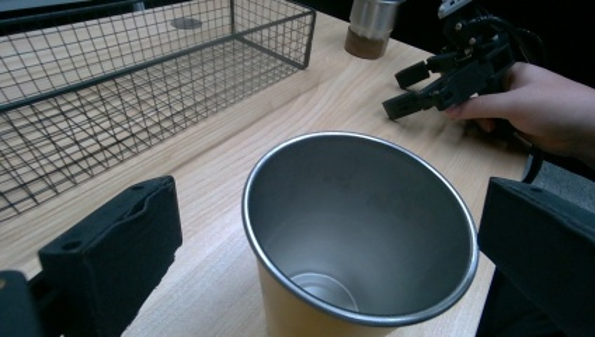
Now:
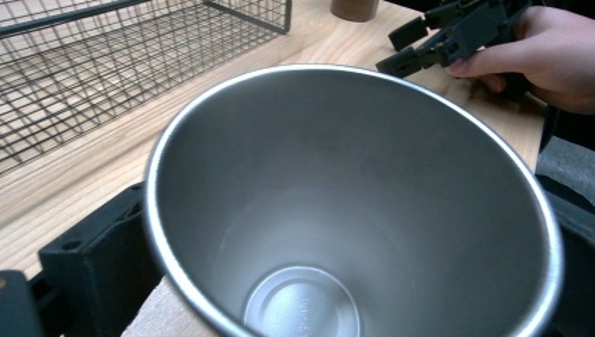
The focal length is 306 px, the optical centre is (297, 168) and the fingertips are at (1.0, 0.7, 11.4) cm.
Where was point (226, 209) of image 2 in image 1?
[269, 224]
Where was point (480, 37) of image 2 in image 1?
[471, 88]
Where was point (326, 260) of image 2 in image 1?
[334, 269]
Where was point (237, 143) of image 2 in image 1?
[281, 180]
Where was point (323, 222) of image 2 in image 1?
[334, 237]
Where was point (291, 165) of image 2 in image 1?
[314, 195]
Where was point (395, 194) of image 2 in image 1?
[387, 219]
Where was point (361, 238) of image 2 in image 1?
[362, 250]
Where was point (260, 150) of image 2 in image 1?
[294, 184]
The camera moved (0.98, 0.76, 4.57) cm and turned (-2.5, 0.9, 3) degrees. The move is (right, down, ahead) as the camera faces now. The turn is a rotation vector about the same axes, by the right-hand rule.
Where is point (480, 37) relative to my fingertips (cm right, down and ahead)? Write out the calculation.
In image 1: (471, 88)
Lens distortion: small
Corrected for the turn = (471, 88) rotated by (2.5, -0.9, -3) degrees = (462, 65)
Disparity in y = 65 - 37 = 28 px
Pixels from centre = 65 - 168 = -103 px
Depth = (focal length * move down - pixels from centre * move ahead) / disparity = (306 * 0.76 - (-103) * 4.57) / 28 = (232.56 - (-470.71)) / 28 = 703.27 / 28 = 25.1 cm
Right of the camera ~ 15.2 cm
Down from the camera ~ -10.9 cm
From the fingertips = (right, down, depth) - fingertips = (15.2, -10.9, 25.1) - (1.0, 0.7, 11.4) = (14.2, -11.6, 13.7) cm
Would the fingertips close on that exact spot? no
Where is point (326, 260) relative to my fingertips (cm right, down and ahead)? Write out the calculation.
In image 1: (334, 269)
Lens distortion: small
Corrected for the turn = (334, 269) rotated by (2.5, -0.9, -3) degrees = (333, 252)
Disparity in y = 252 - 260 = -8 px, too small to triangulate
Estimated depth ~ 12.9 cm
Right of the camera = (x - centre x) * depth / focal length = (326 - 297) * 12.9 / 306 = 1.2 cm
Down from the camera = (y - centre y) * depth / focal length = (260 - 168) * 12.9 / 306 = 3.9 cm
From the fingertips = (right, down, depth) - fingertips = (1.2, 3.9, 12.9) - (1.0, 0.7, 11.4) = (0.2, 3.2, 1.5) cm
Would the fingertips close on that exact spot? no
